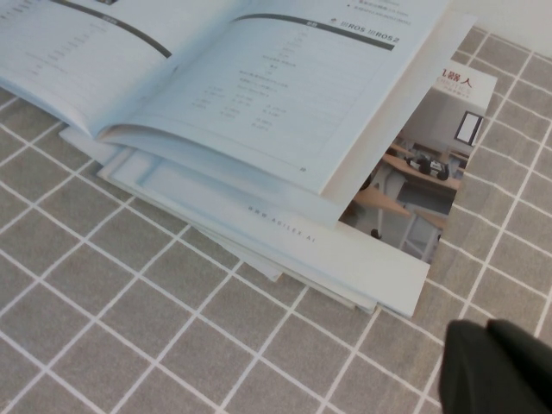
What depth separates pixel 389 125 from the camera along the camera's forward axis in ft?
1.296

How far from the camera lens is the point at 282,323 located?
343mm

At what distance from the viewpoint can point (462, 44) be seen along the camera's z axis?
0.542 meters

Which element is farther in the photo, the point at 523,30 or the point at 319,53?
the point at 523,30

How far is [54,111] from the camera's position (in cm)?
42.0

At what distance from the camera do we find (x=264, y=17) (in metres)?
0.464

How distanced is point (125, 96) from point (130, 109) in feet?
0.062

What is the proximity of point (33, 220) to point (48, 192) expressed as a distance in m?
0.025

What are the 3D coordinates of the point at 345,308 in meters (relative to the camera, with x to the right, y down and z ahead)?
(0.048, 0.061, 0.356)

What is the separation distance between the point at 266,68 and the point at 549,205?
0.256 m

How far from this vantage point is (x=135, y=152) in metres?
0.405

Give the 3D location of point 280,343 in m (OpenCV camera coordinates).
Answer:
(0.004, 0.080, 0.335)

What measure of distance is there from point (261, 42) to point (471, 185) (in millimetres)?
210

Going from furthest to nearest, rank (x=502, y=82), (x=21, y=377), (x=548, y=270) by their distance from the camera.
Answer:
(x=502, y=82)
(x=548, y=270)
(x=21, y=377)

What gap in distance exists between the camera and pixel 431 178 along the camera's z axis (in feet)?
1.388

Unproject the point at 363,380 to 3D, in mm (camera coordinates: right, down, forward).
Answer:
(56, 101, 328)

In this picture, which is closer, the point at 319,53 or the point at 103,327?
the point at 103,327

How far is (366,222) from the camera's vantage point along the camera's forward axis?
38.8 cm

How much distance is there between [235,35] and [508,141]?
0.258 metres

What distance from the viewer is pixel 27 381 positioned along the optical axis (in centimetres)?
30.5

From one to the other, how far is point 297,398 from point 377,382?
0.052 m

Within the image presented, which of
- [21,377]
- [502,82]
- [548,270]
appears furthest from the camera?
[502,82]

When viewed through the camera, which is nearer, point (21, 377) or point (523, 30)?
point (21, 377)
